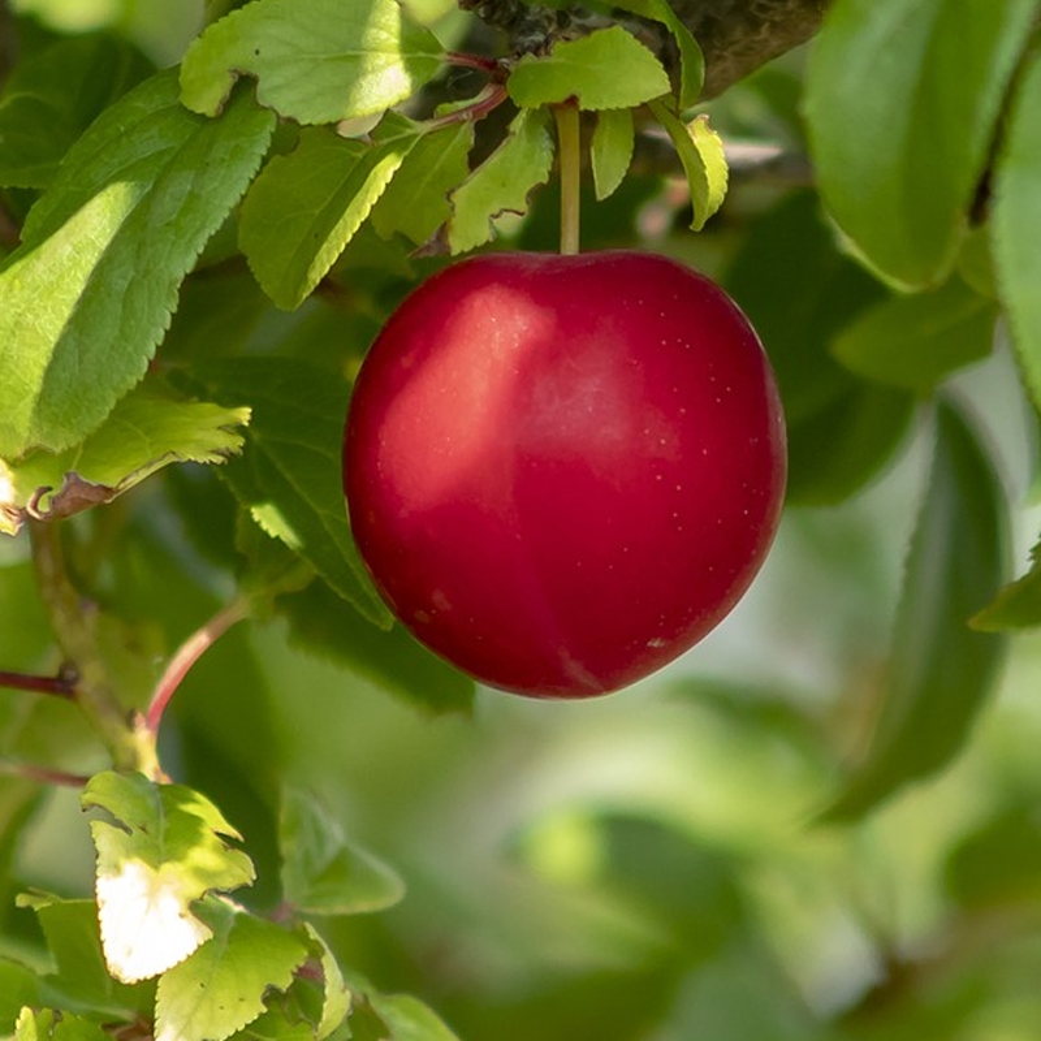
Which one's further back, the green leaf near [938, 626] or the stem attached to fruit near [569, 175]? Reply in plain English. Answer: I think the green leaf.
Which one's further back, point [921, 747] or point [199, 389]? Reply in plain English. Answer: I think point [921, 747].
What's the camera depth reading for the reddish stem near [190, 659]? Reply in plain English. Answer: The reddish stem near [190, 659] sits about 282mm away.
